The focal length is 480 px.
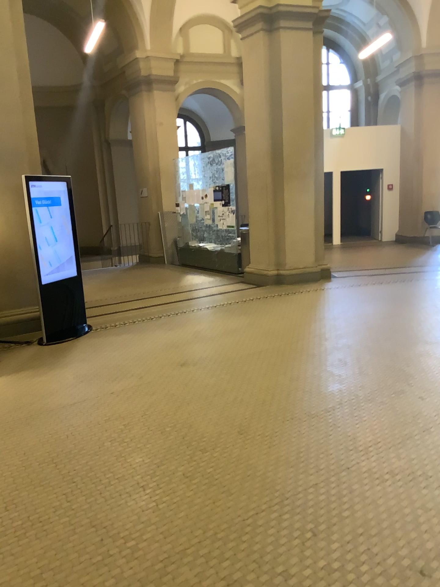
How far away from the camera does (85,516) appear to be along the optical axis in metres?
2.36

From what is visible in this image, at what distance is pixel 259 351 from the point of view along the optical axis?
470 centimetres

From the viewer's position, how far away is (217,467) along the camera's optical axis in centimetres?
272

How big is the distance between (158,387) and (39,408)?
909 millimetres

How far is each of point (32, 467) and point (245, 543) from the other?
4.57 feet

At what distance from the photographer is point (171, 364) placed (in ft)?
14.5

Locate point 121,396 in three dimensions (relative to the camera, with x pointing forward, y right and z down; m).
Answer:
(3.77, -0.76, 0.85)

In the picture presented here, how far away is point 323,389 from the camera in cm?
371

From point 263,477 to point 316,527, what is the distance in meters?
0.46

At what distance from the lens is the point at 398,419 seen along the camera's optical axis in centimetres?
318

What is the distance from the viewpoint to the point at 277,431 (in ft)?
10.2

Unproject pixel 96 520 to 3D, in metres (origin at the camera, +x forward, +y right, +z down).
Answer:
(2.32, -0.59, 1.12)

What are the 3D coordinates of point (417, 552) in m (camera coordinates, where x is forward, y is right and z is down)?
(2.02, 0.83, 1.11)

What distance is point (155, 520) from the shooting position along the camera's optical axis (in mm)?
2297

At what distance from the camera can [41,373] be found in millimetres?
4363

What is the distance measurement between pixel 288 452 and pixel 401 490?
0.65m
